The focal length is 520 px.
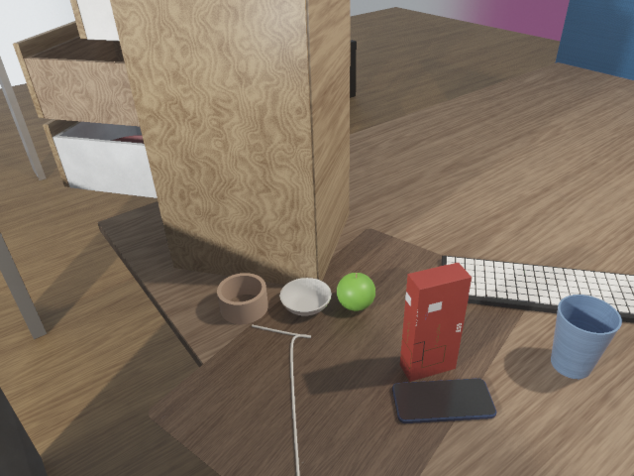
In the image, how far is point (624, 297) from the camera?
96.2cm

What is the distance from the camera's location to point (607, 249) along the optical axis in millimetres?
1110

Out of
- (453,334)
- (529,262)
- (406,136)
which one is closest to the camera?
(453,334)

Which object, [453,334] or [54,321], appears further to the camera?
[54,321]

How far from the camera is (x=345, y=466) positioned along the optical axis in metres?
0.721

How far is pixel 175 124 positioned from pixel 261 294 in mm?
336

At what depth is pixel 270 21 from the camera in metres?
0.756

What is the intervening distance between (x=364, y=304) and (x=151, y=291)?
432 millimetres

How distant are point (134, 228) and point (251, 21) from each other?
65.2cm

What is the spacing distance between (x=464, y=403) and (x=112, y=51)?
1010 millimetres

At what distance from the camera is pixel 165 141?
92.5cm

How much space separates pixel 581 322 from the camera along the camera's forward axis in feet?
2.782

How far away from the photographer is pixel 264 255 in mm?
1016

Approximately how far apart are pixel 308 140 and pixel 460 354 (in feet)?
1.449

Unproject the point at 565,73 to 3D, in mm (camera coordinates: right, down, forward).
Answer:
(986, -652, 2060)

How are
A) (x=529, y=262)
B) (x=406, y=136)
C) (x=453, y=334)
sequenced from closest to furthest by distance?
(x=453, y=334) < (x=529, y=262) < (x=406, y=136)

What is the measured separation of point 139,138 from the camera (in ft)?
3.775

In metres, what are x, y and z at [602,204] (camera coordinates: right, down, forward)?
(0.693, -0.080, 1.257)

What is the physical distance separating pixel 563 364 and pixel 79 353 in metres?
1.597

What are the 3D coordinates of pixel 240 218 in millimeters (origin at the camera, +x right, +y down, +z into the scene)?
(-145, -37, 980)

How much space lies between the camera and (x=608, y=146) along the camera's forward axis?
1517 mm

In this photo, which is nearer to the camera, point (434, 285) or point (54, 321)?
point (434, 285)
